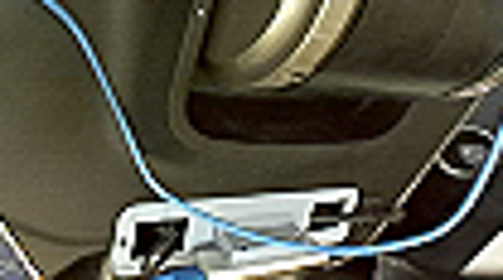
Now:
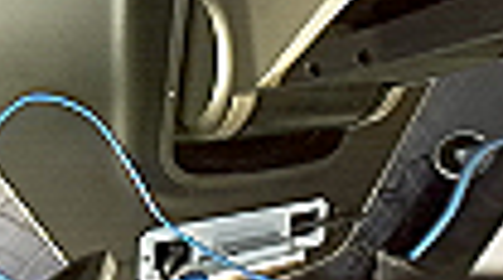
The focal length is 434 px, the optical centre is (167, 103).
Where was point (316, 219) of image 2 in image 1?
[341, 212]
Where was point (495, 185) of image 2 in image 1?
[501, 189]
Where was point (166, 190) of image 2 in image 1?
[167, 154]
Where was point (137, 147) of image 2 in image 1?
[135, 90]
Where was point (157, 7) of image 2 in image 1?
out of view
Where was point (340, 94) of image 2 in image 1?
[452, 48]
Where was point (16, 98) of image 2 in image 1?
out of view
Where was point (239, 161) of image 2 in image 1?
[268, 127]
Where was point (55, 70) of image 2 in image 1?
out of view
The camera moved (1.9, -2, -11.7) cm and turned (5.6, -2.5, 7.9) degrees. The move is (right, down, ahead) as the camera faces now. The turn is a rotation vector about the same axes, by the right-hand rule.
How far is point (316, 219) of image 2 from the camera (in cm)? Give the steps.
Same point in image 1: (341, 212)
Lens distortion: small
Without the rotation = (341, 212) rotated by (-5.6, 2.5, -7.9) degrees = (386, 233)
Shift in x = 386 - 316 = 70 px
Pixels from centre = 386 - 167 = 219 px
Depth = (focal length * move right - pixels from centre * move ahead) / shift = (434 * 1.9 - 219 * (-11.7)) / 70 = (824.6 - (-2562.3)) / 70 = 3386.9 / 70 = 48.4 cm
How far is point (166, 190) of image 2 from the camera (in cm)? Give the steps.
Same point in image 1: (167, 154)
Lens distortion: small
Without the rotation = (167, 154) rotated by (-5.6, 2.5, -7.9) degrees = (196, 196)
Shift in x = 196 - 166 = 30 px
Pixels from centre = 196 - 167 = 29 px
Depth = (focal length * move right - pixels from centre * move ahead) / shift = (434 * 1.9 - 29 * (-11.7)) / 30 = (824.6 - (-339.3)) / 30 = 1163.9 / 30 = 38.8 cm
